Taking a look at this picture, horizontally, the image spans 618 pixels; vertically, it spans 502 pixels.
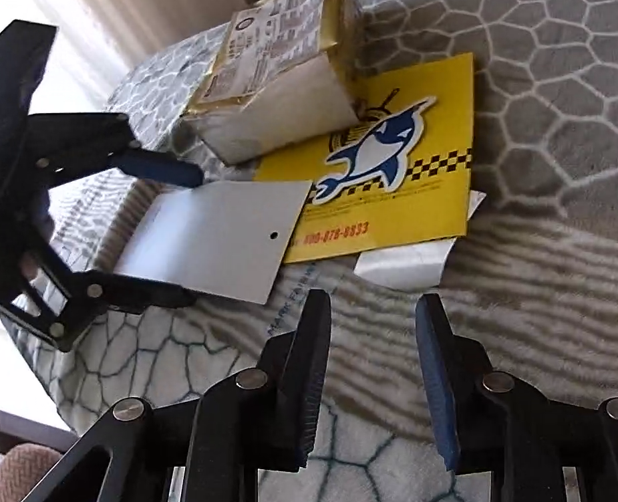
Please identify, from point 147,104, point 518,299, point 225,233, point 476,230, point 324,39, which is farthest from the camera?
point 147,104

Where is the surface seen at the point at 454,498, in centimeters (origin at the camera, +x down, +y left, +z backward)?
(7.7, -4.0, -10.3)

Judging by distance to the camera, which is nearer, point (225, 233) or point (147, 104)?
point (225, 233)

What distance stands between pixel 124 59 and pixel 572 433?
2.153ft

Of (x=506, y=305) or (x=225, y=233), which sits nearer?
(x=506, y=305)

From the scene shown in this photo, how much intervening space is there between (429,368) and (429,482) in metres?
0.048

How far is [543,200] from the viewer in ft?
0.447

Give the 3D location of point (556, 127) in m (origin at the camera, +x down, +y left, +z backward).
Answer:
(-0.051, -0.105, -0.147)

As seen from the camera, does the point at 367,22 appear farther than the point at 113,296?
Yes

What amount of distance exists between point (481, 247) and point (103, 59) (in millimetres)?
613

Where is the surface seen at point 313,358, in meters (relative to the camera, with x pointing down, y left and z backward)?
(0.026, -0.001, -0.096)

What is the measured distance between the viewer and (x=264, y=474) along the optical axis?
137mm

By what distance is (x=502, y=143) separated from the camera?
15.8cm

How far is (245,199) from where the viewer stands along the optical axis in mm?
217

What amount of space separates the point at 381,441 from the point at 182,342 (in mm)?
108

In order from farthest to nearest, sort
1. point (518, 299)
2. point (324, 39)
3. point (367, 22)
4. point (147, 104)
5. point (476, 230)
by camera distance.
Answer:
point (147, 104), point (367, 22), point (324, 39), point (476, 230), point (518, 299)

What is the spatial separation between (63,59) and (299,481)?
0.654 meters

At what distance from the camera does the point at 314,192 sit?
0.642 ft

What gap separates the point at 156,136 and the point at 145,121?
50 mm

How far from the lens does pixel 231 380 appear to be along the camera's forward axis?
84 mm

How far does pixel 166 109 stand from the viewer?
353 mm

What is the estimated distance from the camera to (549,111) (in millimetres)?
153

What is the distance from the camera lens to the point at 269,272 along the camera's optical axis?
0.184m
